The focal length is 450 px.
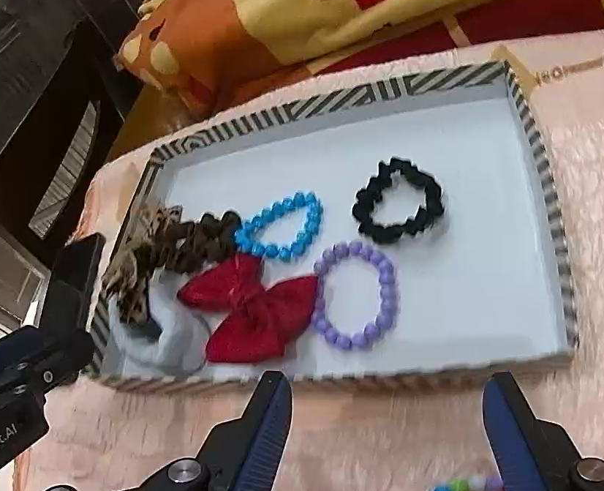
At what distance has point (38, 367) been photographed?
160mm

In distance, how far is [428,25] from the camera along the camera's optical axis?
1.178 feet

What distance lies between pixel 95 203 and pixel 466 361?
1.364ft

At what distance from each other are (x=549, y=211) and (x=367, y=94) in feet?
0.573

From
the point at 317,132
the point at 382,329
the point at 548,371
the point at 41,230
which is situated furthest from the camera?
the point at 41,230

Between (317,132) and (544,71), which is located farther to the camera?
(317,132)

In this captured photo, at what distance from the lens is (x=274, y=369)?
26.8 centimetres

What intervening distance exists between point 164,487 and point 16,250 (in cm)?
55.9

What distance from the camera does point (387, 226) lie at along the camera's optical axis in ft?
0.914

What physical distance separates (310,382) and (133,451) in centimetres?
16.1

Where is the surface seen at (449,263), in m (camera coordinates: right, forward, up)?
(0.088, 0.260, -0.010)

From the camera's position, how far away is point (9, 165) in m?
0.471

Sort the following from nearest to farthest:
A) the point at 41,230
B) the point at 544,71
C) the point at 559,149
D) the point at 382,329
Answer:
1. the point at 382,329
2. the point at 559,149
3. the point at 544,71
4. the point at 41,230

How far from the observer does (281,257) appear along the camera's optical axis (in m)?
0.310

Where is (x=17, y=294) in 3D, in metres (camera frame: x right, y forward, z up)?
(-1.432, 1.918, -0.217)

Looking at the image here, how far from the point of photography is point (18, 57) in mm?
693

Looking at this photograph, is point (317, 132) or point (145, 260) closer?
point (145, 260)

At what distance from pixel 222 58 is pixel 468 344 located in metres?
0.319

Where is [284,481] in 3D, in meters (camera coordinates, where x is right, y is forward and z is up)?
(-0.014, 0.231, -0.133)

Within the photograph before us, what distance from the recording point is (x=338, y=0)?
34.7 centimetres

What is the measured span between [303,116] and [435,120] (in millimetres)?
108

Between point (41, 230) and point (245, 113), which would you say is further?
point (41, 230)

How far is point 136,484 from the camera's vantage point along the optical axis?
0.892ft
